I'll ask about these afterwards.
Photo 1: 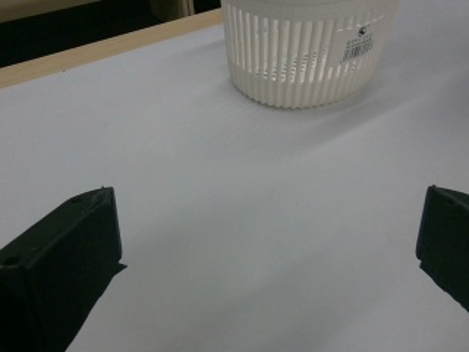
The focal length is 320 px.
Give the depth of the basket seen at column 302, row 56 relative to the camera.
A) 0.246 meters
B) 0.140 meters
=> A)
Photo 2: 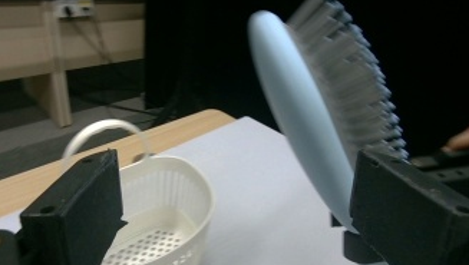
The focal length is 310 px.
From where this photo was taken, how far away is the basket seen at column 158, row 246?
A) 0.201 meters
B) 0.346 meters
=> B)
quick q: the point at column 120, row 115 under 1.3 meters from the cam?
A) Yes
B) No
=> B)
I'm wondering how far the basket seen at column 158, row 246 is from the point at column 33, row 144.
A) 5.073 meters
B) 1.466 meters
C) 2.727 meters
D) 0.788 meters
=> B)
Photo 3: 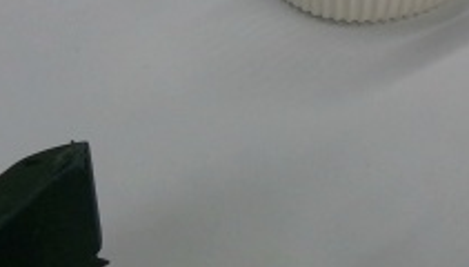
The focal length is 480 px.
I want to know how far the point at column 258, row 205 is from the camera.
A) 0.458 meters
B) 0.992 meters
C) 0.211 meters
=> C)
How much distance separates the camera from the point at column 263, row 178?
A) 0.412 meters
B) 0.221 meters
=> B)
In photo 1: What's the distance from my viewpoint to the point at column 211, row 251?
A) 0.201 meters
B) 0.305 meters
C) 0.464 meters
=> A)
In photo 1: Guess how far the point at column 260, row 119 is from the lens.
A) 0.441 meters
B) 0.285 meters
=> B)
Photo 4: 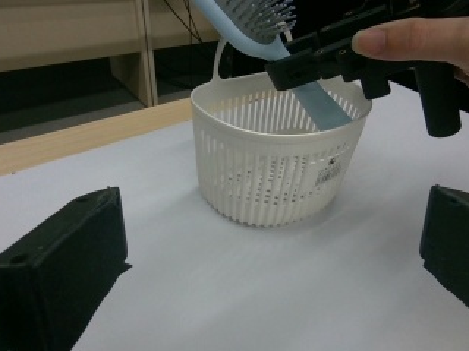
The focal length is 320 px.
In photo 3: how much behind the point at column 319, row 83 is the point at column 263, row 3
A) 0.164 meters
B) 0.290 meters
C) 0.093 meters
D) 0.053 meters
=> D)
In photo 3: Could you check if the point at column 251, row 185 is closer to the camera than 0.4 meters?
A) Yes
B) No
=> A)
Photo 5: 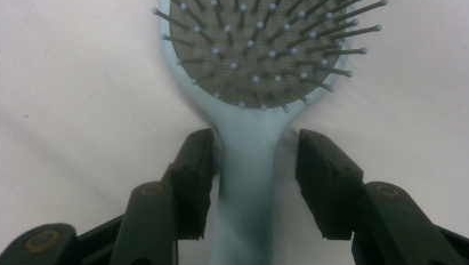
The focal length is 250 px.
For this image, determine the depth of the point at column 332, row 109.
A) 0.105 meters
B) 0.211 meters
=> A)
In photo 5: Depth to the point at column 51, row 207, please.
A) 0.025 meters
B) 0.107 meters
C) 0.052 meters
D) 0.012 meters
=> B)
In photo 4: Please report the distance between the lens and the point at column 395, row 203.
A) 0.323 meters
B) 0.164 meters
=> A)
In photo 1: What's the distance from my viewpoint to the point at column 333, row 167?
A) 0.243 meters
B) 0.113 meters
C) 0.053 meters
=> A)
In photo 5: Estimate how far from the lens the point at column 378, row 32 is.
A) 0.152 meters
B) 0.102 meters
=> B)
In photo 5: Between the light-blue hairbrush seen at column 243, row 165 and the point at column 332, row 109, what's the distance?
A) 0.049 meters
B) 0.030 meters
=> A)
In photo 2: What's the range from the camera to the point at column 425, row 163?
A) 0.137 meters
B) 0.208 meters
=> B)
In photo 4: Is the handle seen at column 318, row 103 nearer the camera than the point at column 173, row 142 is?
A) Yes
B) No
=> A)
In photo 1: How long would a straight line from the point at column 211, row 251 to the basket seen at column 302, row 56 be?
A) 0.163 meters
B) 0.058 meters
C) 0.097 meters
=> A)
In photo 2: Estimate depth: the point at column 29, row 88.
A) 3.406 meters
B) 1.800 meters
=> B)
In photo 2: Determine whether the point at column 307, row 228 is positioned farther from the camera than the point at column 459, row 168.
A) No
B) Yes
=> B)
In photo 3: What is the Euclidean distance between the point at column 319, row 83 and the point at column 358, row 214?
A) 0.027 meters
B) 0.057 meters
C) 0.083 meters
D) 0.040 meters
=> C)
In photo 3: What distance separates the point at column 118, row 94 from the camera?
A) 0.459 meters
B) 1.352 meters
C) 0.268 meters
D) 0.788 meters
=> C)
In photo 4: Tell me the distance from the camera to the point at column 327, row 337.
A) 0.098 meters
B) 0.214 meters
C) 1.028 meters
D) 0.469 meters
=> B)
